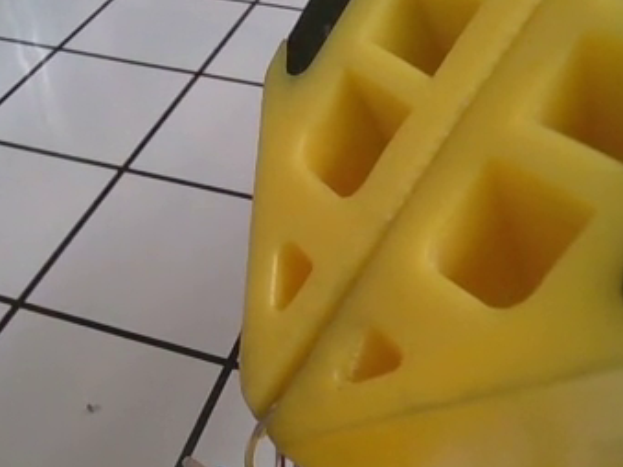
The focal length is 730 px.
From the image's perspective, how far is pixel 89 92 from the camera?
0.434 meters

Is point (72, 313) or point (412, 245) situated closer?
point (412, 245)

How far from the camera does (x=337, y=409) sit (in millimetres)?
64

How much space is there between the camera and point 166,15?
508 millimetres

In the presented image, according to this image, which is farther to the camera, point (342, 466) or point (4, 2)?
point (4, 2)

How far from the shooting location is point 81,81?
444mm

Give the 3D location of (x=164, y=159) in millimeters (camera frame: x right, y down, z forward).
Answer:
(-79, -39, 389)

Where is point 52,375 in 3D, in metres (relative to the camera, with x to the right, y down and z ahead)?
(-0.104, 0.057, 0.284)

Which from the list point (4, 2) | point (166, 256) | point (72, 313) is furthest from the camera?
point (4, 2)

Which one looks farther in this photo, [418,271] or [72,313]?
[72,313]

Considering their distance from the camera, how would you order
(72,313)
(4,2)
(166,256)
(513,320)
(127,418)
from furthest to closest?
(4,2)
(166,256)
(72,313)
(127,418)
(513,320)

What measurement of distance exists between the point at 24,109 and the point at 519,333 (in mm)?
418

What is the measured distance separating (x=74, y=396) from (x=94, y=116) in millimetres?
194

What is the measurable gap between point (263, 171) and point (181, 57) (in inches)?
16.16

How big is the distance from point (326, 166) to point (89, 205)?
305 millimetres

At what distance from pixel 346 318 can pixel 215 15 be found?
0.476 meters

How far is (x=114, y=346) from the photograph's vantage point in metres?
0.295

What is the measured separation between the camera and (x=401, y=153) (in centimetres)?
6.6

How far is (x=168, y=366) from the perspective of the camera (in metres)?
0.289

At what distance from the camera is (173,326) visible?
0.999 feet

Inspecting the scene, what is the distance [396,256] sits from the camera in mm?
64

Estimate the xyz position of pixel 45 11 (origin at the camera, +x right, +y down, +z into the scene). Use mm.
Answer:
(-187, -155, 510)

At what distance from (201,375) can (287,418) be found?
0.740 feet
